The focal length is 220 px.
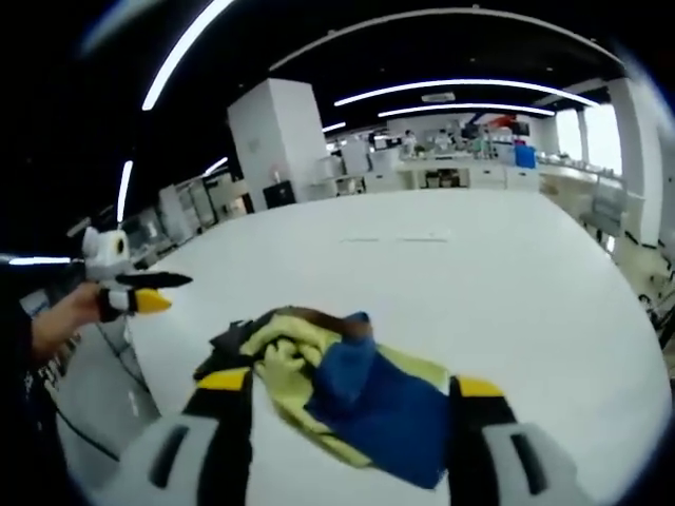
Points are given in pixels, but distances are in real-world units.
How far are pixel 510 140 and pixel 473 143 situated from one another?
980mm

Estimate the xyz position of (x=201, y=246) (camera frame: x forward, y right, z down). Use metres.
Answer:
(1.086, -0.842, -0.142)

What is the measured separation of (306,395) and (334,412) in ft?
0.153

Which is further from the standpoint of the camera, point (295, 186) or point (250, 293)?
point (295, 186)

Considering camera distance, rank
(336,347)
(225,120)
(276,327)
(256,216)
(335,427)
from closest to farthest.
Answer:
(335,427)
(336,347)
(276,327)
(256,216)
(225,120)

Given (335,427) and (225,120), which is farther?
(225,120)

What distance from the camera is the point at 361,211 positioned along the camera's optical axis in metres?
0.823

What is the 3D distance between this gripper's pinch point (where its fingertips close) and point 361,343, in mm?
100

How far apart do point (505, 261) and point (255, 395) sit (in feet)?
1.508

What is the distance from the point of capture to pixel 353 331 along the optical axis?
0.782 feet

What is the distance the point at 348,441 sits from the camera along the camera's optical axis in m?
0.151

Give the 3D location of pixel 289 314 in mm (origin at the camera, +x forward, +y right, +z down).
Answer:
(260, -70, 54)

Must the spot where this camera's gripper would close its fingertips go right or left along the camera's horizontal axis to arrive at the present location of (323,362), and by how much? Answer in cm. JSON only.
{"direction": "left", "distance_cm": 3.4}

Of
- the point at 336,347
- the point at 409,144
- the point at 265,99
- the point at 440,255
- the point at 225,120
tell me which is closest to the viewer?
the point at 336,347

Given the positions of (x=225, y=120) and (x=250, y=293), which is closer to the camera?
(x=250, y=293)

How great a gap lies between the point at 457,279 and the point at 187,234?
5.943 m

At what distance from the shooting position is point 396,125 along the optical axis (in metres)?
4.785

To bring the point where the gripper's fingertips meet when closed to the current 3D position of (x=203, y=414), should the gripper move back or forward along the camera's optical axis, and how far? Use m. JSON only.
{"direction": "back", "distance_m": 0.070}

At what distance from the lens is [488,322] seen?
238mm

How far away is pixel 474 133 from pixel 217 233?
5507mm

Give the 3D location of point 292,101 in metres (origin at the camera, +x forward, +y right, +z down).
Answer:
(2.526, -0.808, -2.519)

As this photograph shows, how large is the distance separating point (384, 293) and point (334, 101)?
5.668 m

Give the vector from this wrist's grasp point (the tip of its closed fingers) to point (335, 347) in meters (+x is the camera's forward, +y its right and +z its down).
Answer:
(0.090, -0.022, 0.023)

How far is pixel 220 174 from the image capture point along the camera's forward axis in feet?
15.658

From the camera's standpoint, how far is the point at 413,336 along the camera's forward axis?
260 mm

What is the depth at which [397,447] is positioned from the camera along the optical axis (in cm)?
14.1

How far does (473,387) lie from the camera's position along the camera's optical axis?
7.9 cm
